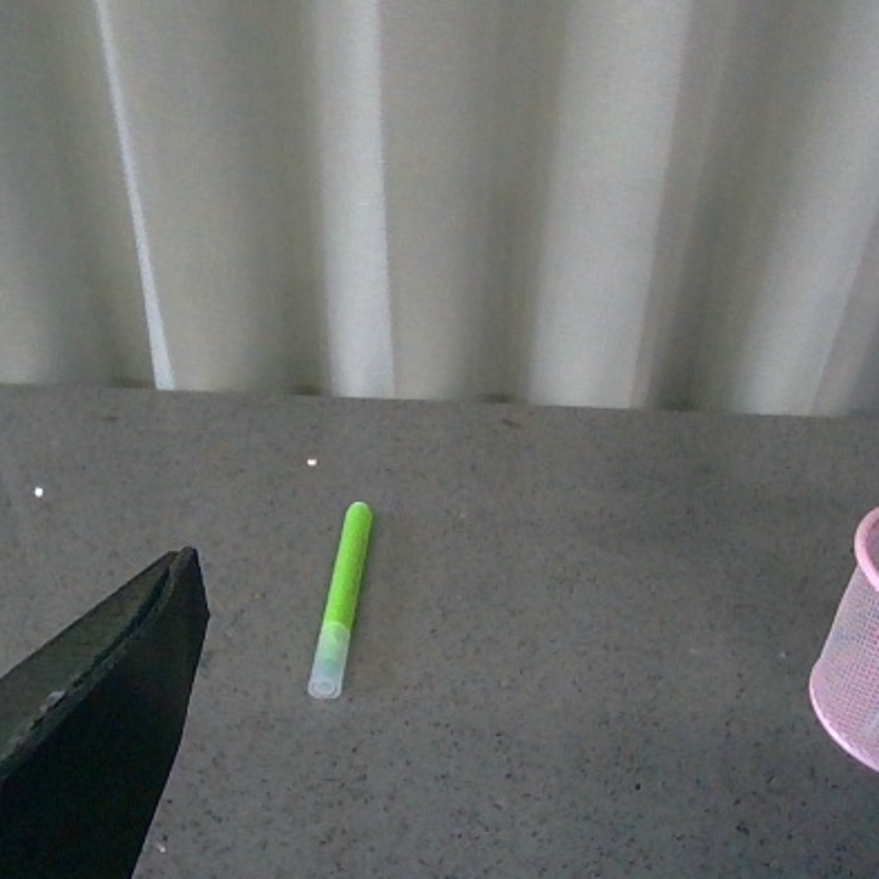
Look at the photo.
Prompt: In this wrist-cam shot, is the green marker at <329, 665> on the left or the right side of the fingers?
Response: Left.

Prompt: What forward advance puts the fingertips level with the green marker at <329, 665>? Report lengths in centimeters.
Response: 23.4 cm.

